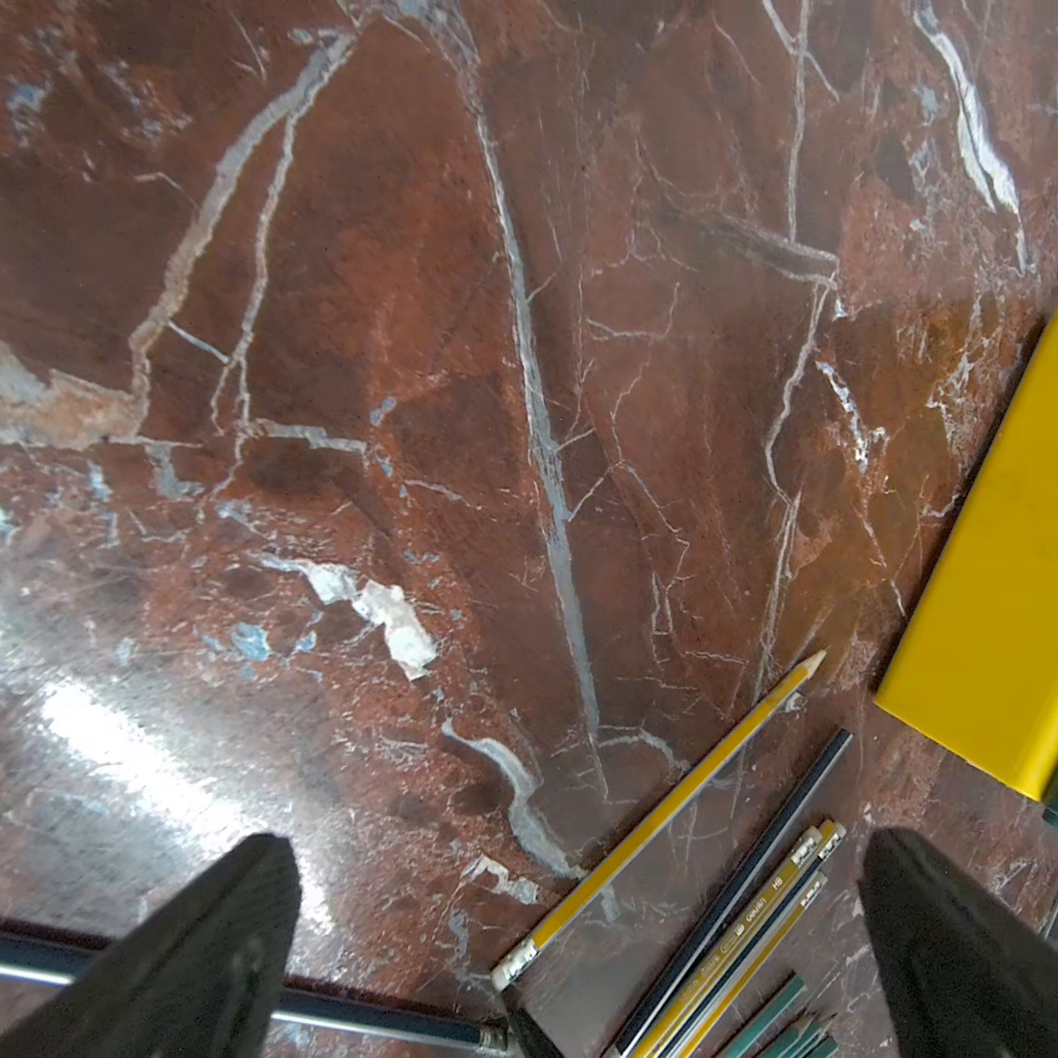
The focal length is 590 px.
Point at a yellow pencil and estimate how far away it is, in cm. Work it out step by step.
Position in the image: (561, 916)
Edge pixels: (494, 984), (821, 651)
Apparent size = √((821 - 494)² + (984 - 651)²) = 467 px
Actual size ≈ 17.9 cm
Distance from the camera = focal length · actual size / apparent size = 590 · 17.9 / 467 = 22.6 cm
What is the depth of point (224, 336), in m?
0.133
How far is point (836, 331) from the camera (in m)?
0.224
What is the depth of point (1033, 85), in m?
0.243
